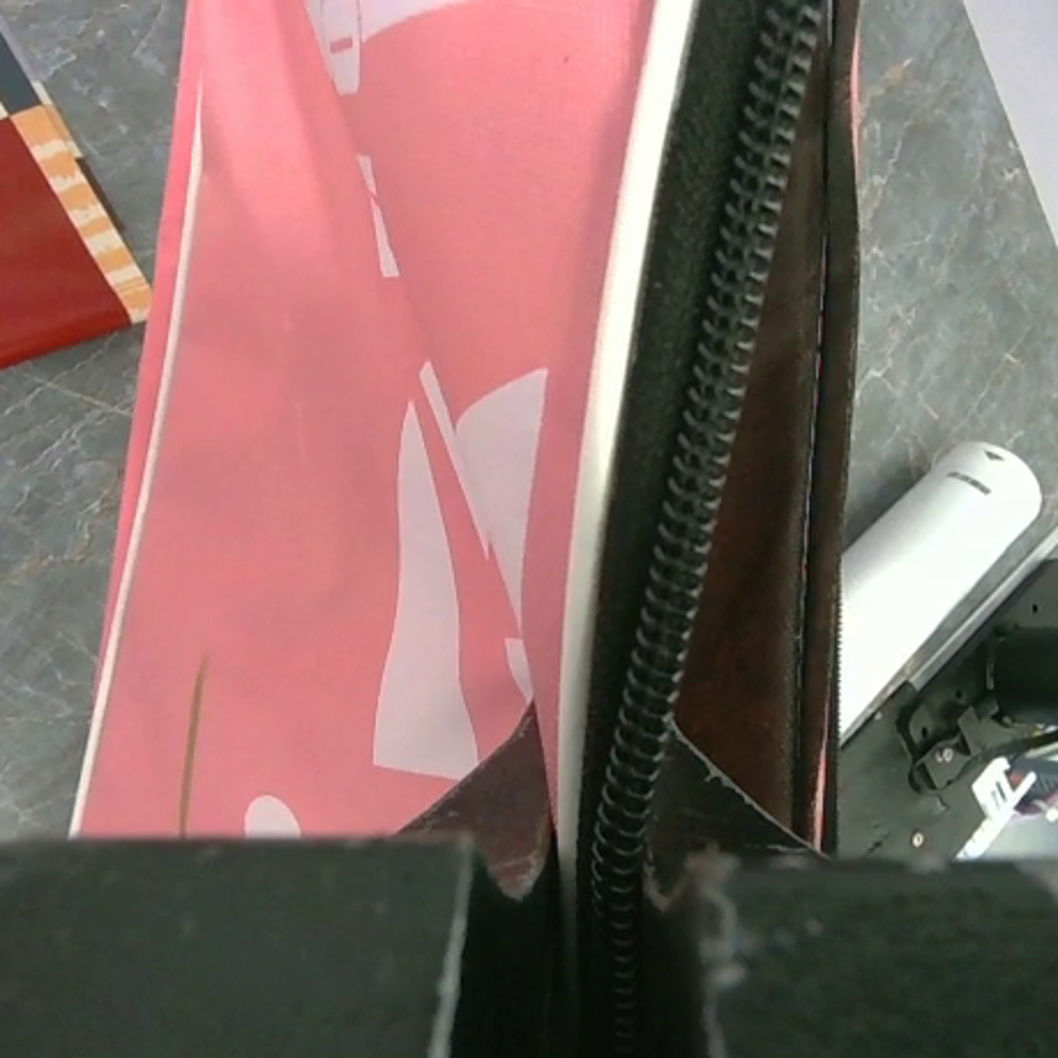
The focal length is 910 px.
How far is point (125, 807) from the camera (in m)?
0.322
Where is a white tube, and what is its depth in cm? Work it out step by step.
Position in the image: (916, 563)
Opposite edges: (860, 537), (948, 612)
Apparent size = √((948 − 860)² + (612 − 537)²) = 116 px
Actual size ≈ 6.3 cm
Distance from the camera = focal length × actual size ÷ apparent size = 910 × 6.3 ÷ 116 = 49.4 cm
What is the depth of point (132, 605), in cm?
32.5
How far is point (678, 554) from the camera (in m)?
0.080
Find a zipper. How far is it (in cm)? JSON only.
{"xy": [789, 33], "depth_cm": 7.4}
